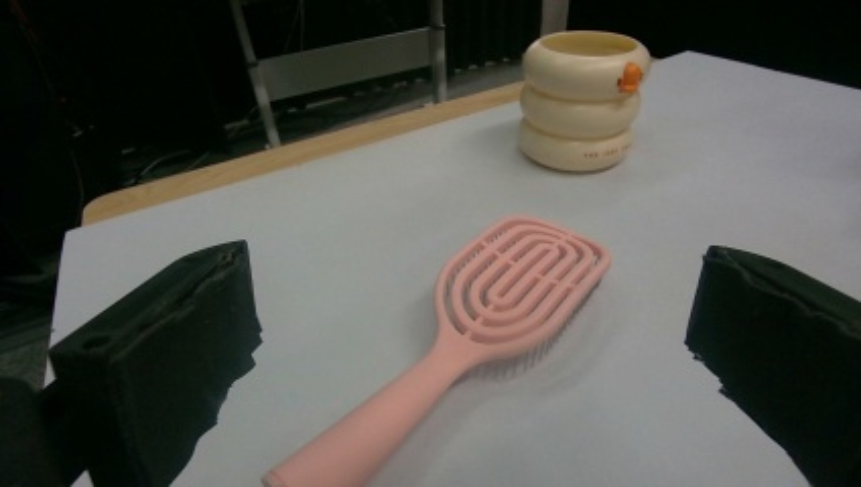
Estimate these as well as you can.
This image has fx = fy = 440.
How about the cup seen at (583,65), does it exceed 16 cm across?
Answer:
no
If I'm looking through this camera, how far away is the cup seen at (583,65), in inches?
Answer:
13.2 in, roughly.
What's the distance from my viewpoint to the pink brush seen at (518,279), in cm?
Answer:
That's 24.8 cm.
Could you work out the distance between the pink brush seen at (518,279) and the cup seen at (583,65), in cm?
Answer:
Looks like 19.0 cm.
